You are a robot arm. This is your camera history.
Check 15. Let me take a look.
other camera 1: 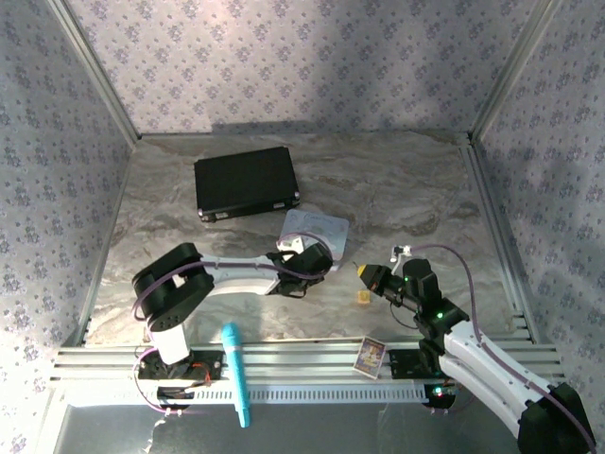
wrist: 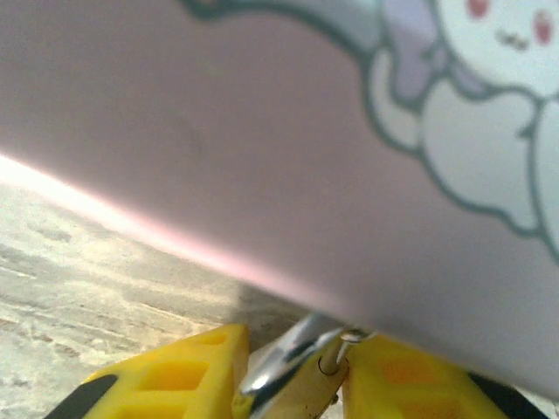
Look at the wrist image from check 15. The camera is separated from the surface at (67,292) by 0.08 m.
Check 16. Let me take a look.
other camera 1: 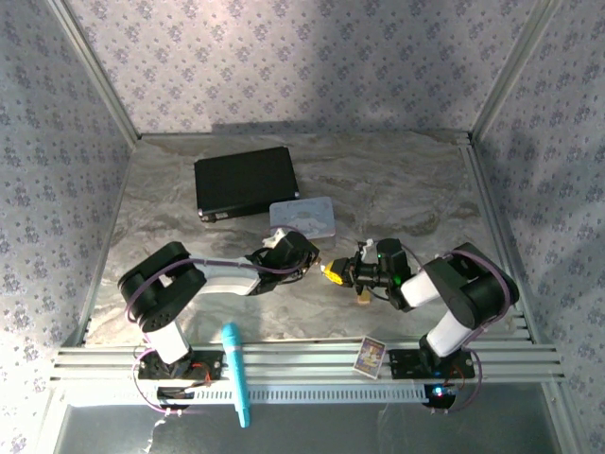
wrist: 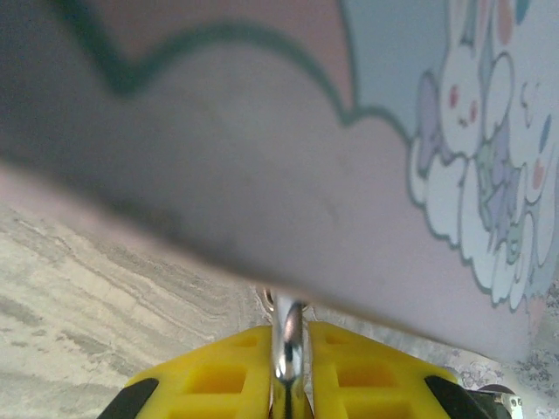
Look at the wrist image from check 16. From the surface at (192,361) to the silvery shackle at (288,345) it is 0.02 m.
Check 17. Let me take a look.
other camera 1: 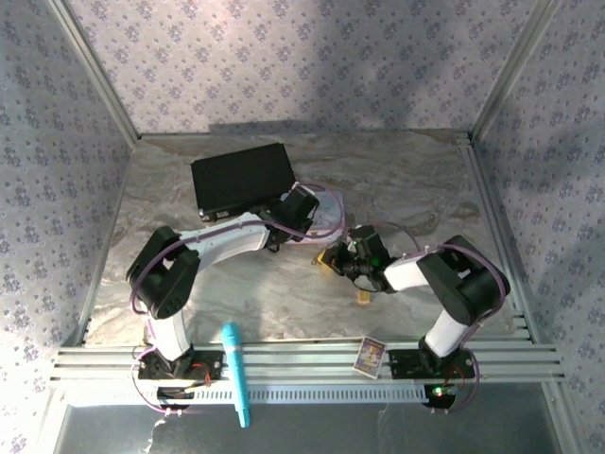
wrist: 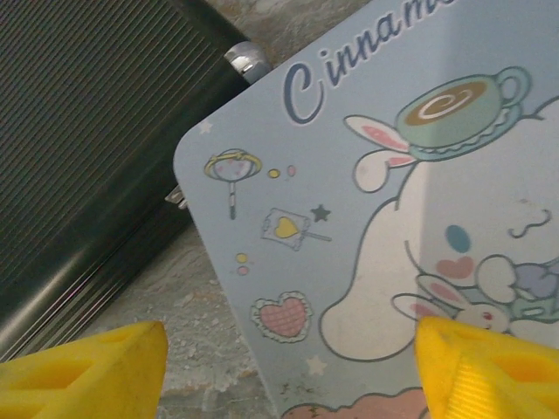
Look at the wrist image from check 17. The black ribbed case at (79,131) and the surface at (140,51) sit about 0.05 m from each other.
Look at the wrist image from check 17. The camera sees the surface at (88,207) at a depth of 0.16 m.
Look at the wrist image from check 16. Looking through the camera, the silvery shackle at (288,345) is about 0.07 m away.
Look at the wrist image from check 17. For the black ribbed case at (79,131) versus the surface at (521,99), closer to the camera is the surface at (521,99).
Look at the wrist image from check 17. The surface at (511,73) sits 0.09 m from the camera.
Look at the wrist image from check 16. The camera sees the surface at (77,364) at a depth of 0.09 m.
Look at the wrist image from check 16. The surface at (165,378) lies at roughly 0.06 m from the camera.
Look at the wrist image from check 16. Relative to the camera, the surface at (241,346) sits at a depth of 0.07 m.
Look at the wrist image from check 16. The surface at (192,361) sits 0.07 m from the camera.
